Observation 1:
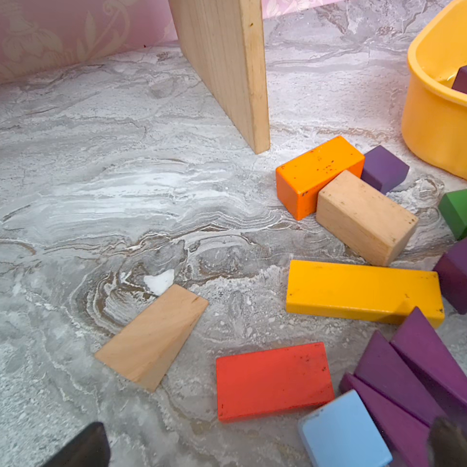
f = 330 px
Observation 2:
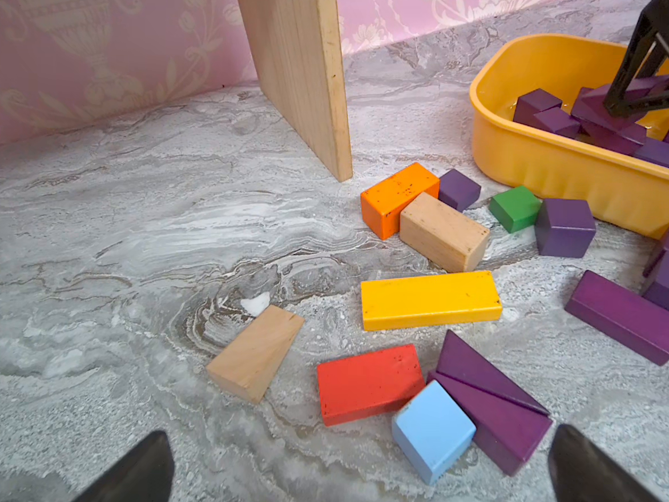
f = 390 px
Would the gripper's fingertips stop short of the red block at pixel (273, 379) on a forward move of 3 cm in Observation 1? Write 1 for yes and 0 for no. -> 1
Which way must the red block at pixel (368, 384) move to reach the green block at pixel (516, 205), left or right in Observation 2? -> Right
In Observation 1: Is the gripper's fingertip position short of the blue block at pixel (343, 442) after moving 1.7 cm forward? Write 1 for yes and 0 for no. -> 1
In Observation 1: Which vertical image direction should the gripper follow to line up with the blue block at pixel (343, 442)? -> Down
